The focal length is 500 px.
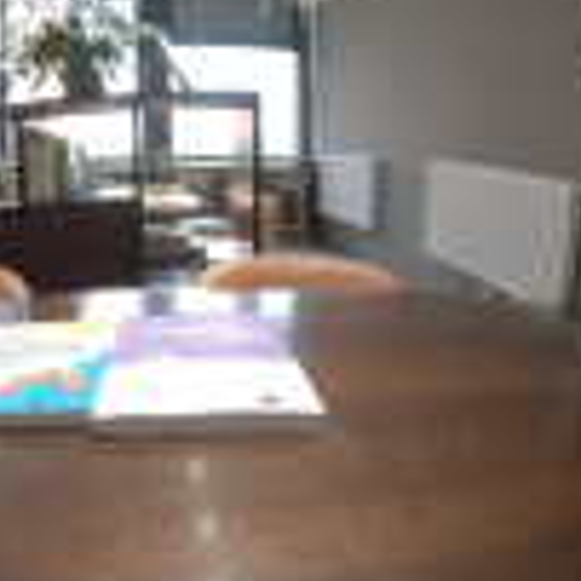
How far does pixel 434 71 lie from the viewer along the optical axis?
3.521 m

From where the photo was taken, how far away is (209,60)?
5846 millimetres

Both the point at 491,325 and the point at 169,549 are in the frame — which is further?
the point at 491,325

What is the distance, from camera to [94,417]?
0.373m

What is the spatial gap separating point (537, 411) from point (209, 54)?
6.277 metres

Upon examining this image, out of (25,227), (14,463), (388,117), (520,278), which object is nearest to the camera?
(14,463)

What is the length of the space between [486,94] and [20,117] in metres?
2.759

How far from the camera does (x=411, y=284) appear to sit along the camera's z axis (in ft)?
13.664

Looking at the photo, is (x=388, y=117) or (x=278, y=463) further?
(x=388, y=117)

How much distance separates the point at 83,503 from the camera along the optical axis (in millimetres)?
289

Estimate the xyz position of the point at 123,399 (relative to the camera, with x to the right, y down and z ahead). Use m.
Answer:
(-0.141, 0.091, 0.404)

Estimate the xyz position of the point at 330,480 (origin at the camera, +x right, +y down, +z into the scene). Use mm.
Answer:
(33, 135, 350)

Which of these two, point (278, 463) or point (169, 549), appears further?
point (278, 463)

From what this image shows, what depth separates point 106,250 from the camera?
5.114 ft

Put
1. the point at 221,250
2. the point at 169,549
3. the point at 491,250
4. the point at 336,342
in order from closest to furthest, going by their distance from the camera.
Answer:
the point at 169,549
the point at 336,342
the point at 221,250
the point at 491,250

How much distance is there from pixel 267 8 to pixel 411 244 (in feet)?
12.582

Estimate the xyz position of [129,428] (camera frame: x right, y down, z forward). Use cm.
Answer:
(-12.9, 11.0, 38.0)

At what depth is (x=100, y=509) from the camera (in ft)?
0.942

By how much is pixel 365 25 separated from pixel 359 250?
2355mm

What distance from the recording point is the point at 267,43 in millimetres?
5930

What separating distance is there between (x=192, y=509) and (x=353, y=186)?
16.365 ft

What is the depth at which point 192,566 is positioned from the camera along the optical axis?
0.250 metres

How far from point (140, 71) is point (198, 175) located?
1.590 m
